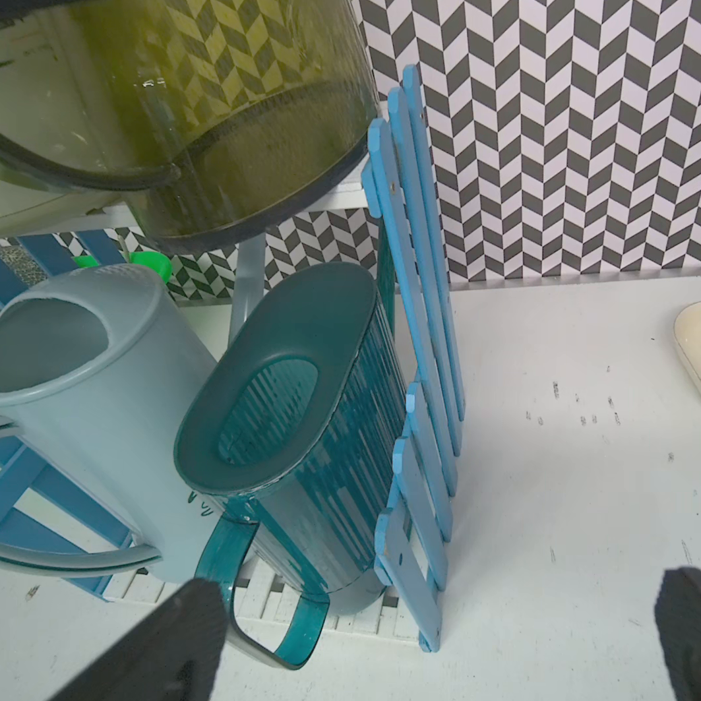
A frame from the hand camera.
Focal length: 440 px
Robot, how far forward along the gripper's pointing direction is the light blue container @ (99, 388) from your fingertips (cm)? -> around 12.4 cm
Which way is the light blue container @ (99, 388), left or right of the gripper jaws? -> left
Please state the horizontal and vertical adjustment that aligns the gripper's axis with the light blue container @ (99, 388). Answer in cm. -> left by 15.1 cm, down by 3.7 cm
